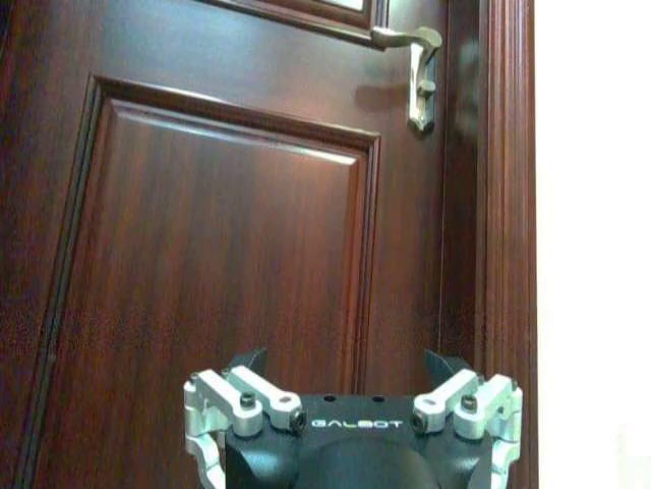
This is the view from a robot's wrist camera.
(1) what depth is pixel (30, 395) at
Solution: 16.4 in.
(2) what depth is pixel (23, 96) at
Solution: 18.1 in.
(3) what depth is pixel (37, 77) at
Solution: 18.4 in.
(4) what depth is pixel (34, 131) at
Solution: 18.0 in.
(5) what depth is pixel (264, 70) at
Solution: 20.7 in.
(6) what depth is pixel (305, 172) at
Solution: 20.6 in.
